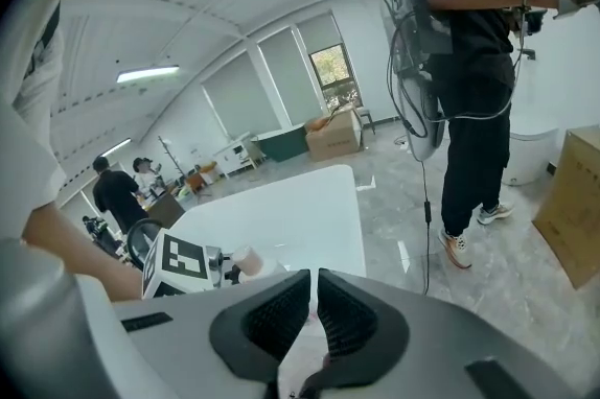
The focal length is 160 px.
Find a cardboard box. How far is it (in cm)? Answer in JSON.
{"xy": [340, 137], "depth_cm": 217.8}
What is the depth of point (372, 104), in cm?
298.1
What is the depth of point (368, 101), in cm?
296.4
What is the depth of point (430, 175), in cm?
134.3
